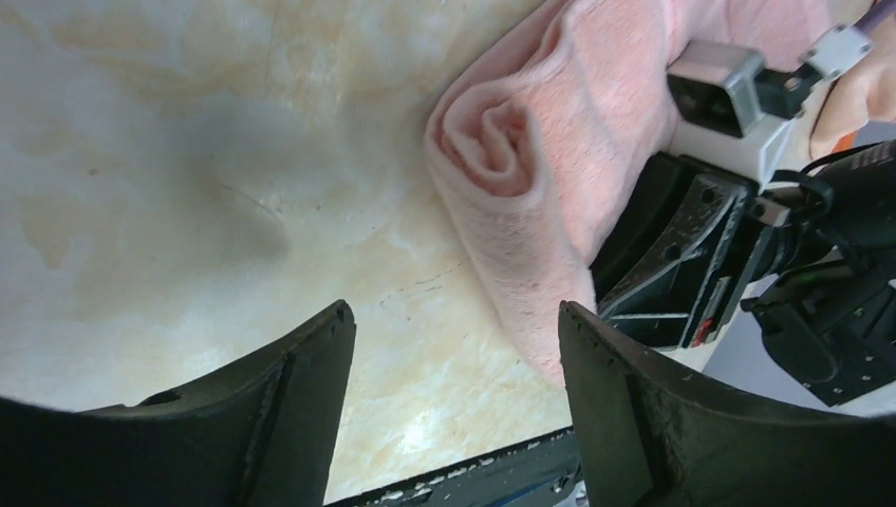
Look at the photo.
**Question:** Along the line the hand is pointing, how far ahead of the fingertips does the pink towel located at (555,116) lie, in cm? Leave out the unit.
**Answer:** 7.3

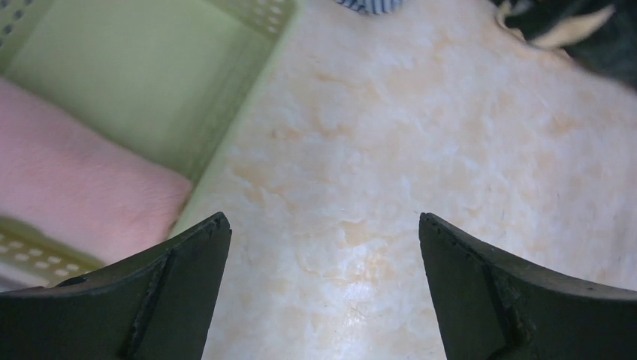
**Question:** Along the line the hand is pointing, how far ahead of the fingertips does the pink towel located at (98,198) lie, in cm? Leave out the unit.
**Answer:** 5.4

